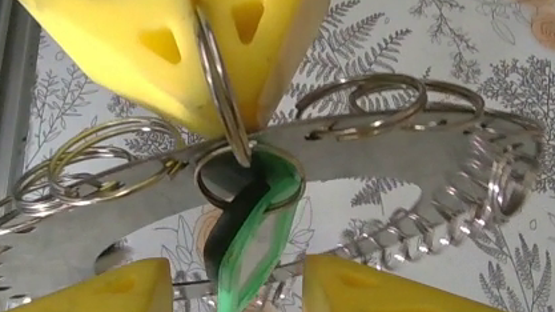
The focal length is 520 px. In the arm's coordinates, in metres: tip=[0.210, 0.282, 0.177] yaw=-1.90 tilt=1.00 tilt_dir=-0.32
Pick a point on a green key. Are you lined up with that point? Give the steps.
Green key: at (254, 223)
Where the gripper would land if lowered straight down: (238, 282)
Gap right in the picture ~ 0.003 m
Gap up in the picture ~ 0.009 m
Picture right, in the arm's axes = (cos(yaw), sin(yaw)) = (cos(-1.90), sin(-1.90)) = (-0.323, -0.946)
Picture up, in the arm's axes = (-sin(yaw), cos(yaw)) = (0.946, -0.323)
Move = gap right * picture right + gap up * picture up = 0.003 * (-0.323, -0.946) + 0.009 * (0.946, -0.323) = (0.008, -0.006) m
Goal = tip + move = (0.210, 0.282) + (0.008, -0.006) = (0.218, 0.276) m
Distance to move = sqrt(0.008**2 + (-0.006)**2) = 0.010 m
Lined up (within 0.02 m)? 0.010 < 0.02, so yes
